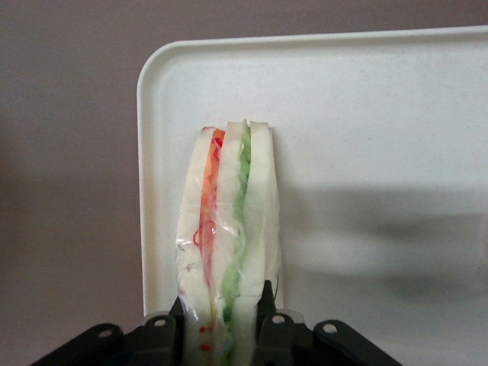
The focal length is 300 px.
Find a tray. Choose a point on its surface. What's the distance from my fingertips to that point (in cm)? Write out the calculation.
Where the fingertips would meet: at (224, 282), depth ~ 16.3 cm
Tray: at (377, 114), depth ~ 18.2 cm
Ahead = object depth - fingertip depth = 18.2 - 16.3 = 1.9 cm
Right of the fingertips ~ 9.3 cm
Down from the fingertips ~ -9.7 cm
Straight-line distance = sqrt(ahead**2 + right**2 + down**2) = sqrt(1.9**2 + 9.3**2 + (-9.7)**2) = 13.6 cm
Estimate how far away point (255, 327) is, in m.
0.119
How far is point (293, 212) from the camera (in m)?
0.201
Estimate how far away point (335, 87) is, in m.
0.185
